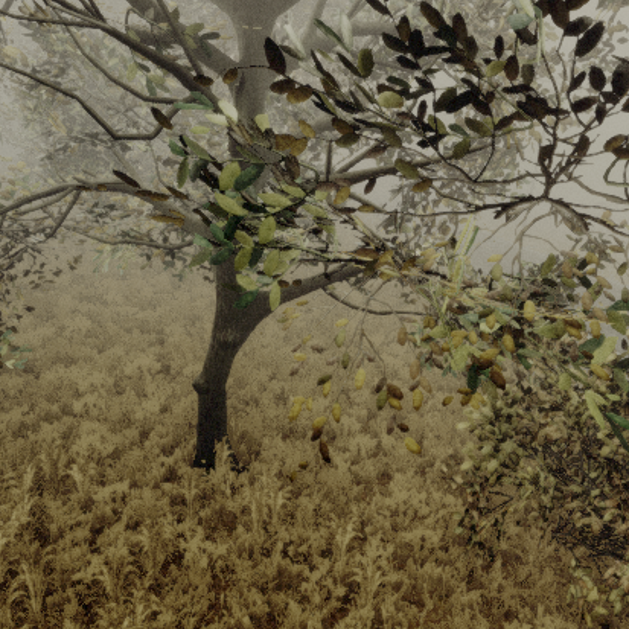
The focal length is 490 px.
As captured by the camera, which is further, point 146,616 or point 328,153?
point 146,616

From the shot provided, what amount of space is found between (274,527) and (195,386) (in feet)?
6.96

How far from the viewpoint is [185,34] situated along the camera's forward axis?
4860 mm

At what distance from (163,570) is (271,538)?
49.4 inches

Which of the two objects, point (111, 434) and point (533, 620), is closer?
point (533, 620)

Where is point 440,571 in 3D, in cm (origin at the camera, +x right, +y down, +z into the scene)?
(152, 304, 572)

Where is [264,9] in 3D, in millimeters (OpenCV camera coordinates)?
(-567, -3634, 5803)

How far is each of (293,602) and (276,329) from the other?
24.8 ft

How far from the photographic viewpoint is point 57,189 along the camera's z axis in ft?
23.4

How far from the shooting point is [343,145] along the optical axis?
2.68 m

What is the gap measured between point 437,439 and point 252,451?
3364mm

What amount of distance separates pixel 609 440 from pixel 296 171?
4425 mm

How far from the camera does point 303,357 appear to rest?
3.32 metres

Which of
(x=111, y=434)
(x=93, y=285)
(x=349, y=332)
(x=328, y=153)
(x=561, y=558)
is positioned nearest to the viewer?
(x=328, y=153)

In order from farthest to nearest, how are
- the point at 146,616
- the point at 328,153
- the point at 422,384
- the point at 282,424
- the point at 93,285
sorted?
the point at 93,285, the point at 282,424, the point at 146,616, the point at 328,153, the point at 422,384

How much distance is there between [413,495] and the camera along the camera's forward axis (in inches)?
257

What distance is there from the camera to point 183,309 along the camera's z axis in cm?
1335

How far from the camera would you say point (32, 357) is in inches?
421

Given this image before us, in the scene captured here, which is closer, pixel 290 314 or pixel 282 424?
pixel 290 314

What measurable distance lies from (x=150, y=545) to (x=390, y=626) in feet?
8.84

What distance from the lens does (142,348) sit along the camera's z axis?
11.3m

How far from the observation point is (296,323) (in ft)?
42.3

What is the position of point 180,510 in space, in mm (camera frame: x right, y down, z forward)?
(-1662, 2508, 6586)
